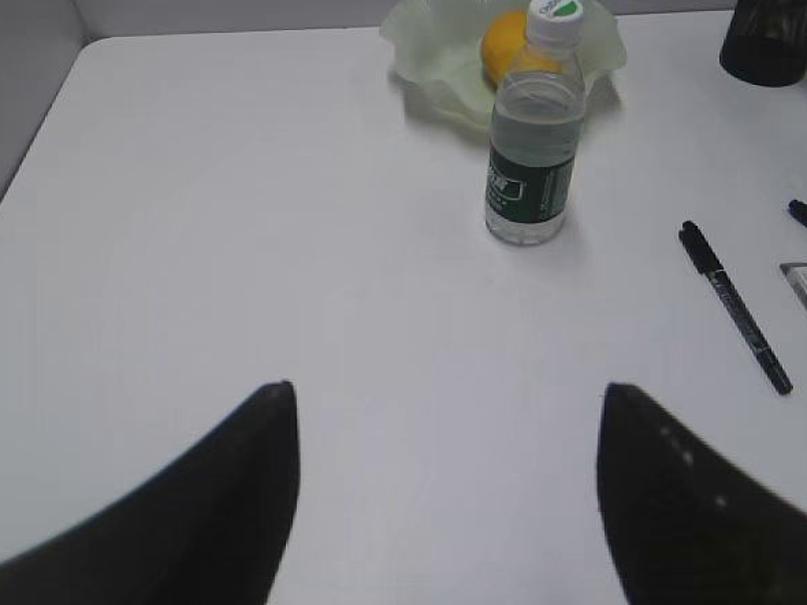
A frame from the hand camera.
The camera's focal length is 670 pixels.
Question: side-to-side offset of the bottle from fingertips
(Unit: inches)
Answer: 2.3 right

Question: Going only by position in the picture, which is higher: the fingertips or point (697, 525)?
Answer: the fingertips

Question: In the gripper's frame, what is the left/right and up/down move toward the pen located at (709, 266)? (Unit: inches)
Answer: 7.3 right, then 3.9 down

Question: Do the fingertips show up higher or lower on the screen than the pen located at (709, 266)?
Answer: lower

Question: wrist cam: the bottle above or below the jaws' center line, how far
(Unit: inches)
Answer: 0.4 up

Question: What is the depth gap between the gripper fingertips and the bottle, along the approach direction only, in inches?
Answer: 11.8

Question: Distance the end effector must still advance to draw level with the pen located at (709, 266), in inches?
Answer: 13.0

